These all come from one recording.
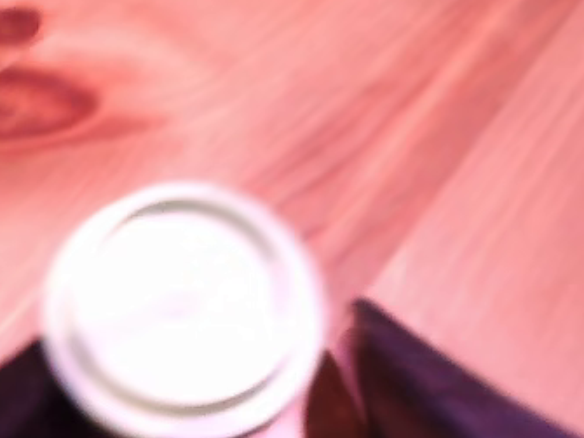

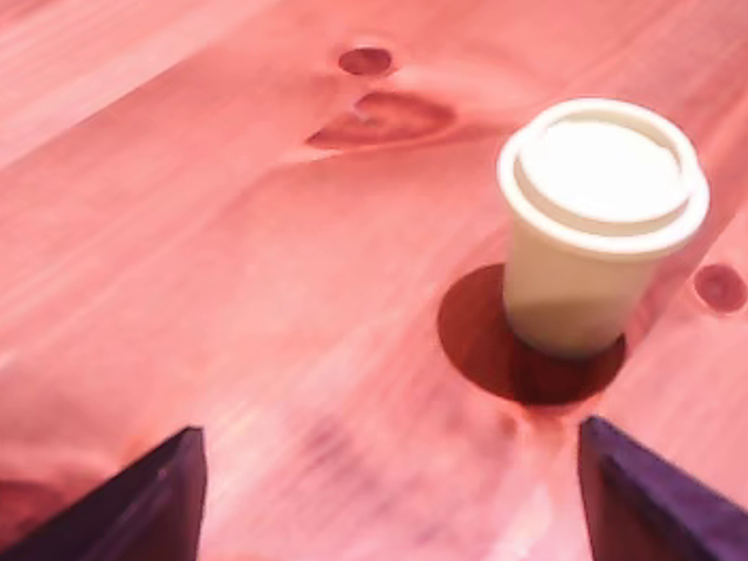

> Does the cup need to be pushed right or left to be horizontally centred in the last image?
Left
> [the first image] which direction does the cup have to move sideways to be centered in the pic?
Right
